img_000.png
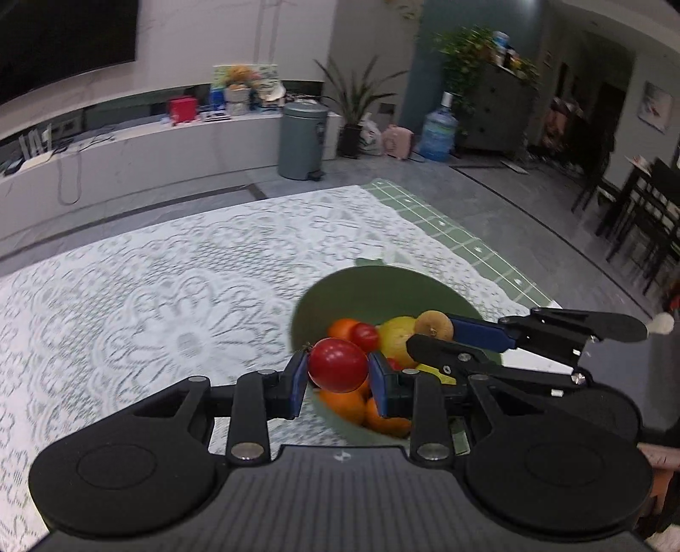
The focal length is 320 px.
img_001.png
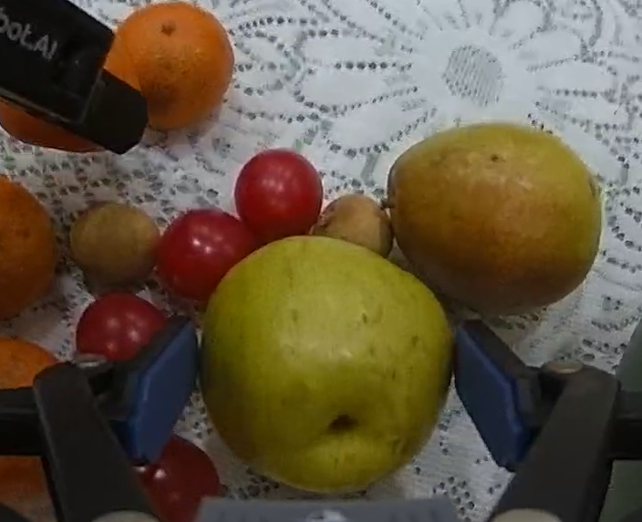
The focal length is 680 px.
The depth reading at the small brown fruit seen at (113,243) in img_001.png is 20.0cm.
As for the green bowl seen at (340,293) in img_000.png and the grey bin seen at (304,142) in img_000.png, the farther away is the grey bin.
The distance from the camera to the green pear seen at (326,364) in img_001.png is 12.6cm.
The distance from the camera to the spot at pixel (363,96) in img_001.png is 27.2cm.
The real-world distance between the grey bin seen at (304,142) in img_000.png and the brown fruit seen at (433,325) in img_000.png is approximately 155.6cm.
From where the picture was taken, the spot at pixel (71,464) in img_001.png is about 7.1cm away.
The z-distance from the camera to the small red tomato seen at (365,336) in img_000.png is 29.6cm.
